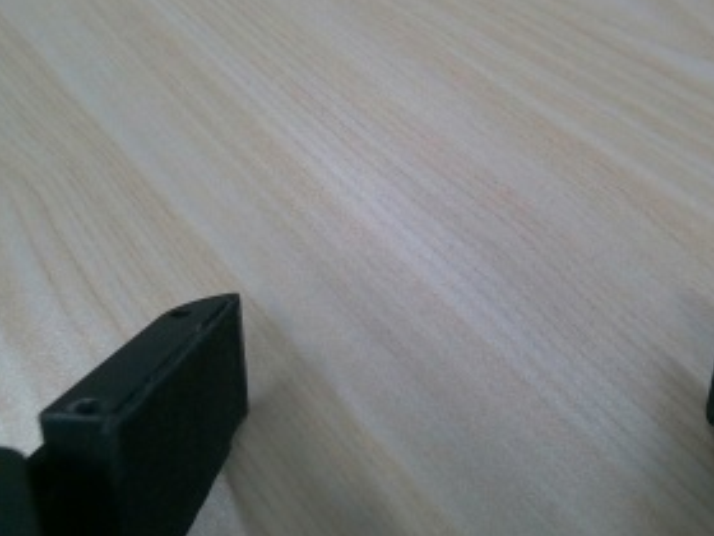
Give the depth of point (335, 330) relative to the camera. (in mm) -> 110 millimeters.
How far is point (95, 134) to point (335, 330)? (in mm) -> 81 millimeters.
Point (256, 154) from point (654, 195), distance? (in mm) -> 92 millimeters.
